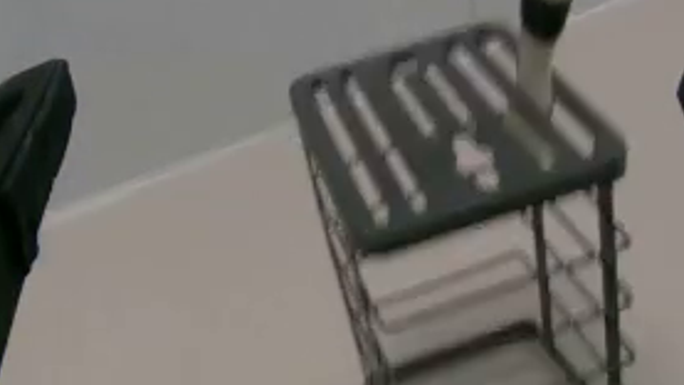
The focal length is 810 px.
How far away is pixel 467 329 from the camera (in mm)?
537

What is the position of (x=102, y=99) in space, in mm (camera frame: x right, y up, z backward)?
(-235, 91, -779)

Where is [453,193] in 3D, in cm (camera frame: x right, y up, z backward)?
(4.1, 0.0, -30.8)

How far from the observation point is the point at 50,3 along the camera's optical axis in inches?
28.69

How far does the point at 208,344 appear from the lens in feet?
1.916

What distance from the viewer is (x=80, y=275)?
2.321 feet

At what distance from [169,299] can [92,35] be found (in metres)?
0.278

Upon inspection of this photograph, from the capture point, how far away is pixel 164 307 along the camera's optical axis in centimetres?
63.6

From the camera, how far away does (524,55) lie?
0.358m

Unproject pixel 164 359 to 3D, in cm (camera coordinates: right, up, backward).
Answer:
(-12.7, -11.7, -58.0)

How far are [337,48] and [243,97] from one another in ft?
0.376

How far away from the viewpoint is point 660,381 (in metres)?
0.472

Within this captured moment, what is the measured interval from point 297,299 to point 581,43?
18.38 inches

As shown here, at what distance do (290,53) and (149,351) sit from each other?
37.5cm

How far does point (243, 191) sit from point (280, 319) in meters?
0.216

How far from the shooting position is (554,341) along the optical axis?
50.2 centimetres

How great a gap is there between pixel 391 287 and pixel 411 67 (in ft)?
0.794

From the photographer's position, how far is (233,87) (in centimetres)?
83.1
